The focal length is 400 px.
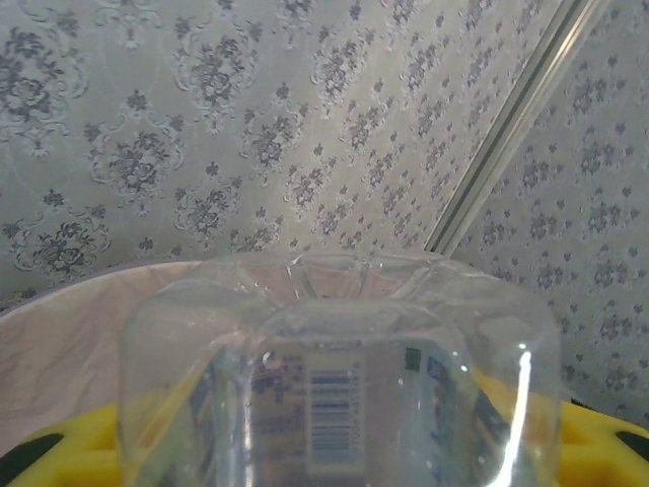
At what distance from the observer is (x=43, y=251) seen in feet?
0.933

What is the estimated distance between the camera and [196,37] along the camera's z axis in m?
0.256

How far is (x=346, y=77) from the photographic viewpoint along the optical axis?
36.1 cm

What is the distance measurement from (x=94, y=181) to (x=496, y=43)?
0.463 m

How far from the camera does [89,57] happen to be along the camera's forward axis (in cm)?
22.6

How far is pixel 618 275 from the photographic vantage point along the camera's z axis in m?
0.574

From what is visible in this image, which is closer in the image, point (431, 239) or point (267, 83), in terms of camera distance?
point (267, 83)

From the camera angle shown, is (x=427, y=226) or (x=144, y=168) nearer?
(x=144, y=168)

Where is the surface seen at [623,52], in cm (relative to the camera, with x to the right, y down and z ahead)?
(37.3, -24.3, 50.0)

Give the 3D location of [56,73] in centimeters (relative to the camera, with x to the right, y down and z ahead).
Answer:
(-15.3, -9.5, 22.0)

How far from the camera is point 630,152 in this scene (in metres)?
0.522

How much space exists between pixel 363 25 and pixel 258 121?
0.396ft

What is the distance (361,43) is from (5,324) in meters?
0.322

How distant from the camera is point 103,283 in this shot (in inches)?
7.94

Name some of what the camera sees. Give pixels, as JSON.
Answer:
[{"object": "clear bottle", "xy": [340, 376]}]

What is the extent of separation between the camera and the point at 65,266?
0.304 m

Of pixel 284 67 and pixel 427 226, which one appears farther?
pixel 427 226

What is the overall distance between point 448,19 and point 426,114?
0.110 m
